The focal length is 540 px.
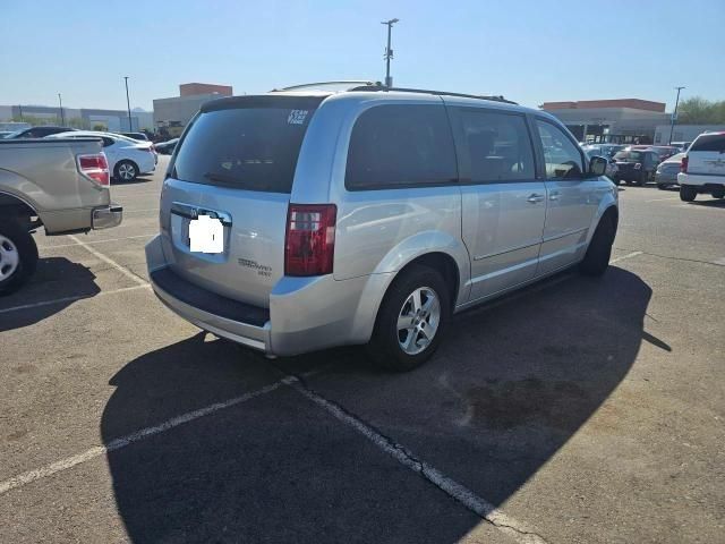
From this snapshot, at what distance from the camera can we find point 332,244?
3.08m

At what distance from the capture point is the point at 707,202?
49.4 ft

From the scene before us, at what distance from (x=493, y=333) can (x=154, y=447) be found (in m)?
2.88

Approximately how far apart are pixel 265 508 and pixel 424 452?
0.90m

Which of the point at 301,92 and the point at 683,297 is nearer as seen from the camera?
the point at 301,92

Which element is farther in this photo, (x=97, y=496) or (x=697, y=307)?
(x=697, y=307)

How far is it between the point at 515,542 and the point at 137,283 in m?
4.94

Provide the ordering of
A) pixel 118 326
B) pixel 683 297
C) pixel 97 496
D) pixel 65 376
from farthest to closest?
1. pixel 683 297
2. pixel 118 326
3. pixel 65 376
4. pixel 97 496

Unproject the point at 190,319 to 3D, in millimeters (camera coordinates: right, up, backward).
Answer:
(-1142, -313, -3562)

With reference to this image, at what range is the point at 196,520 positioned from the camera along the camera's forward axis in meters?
2.39

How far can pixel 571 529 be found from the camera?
236 cm

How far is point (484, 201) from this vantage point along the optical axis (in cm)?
411

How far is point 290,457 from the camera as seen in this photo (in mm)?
2852

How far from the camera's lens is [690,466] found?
282 centimetres

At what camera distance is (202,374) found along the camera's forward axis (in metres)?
3.80

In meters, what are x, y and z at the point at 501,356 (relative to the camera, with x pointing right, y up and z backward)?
(1.08, -0.66, -4.18)

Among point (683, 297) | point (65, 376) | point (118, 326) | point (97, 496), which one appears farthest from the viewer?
point (683, 297)

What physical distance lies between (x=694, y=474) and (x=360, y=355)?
2.23 metres

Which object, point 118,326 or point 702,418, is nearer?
point 702,418

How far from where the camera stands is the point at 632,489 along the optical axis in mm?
2639

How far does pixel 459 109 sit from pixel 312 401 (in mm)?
2400

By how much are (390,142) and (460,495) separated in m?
2.15

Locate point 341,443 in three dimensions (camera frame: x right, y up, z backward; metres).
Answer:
(-0.12, -0.95, -2.98)
